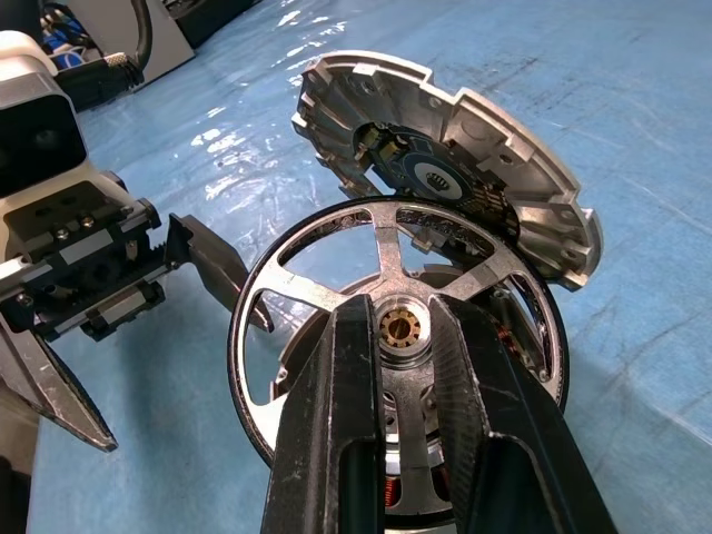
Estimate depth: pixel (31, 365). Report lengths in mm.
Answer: Roughly 142 mm.
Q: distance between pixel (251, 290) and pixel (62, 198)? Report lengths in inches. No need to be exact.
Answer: Roughly 5 in.
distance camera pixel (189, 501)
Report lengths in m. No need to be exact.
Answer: Roughly 0.17 m.
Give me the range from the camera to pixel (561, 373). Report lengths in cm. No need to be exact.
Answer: Roughly 11 cm.
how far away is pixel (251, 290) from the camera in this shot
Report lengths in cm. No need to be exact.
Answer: Roughly 12 cm.
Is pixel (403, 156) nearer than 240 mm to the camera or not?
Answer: Yes.
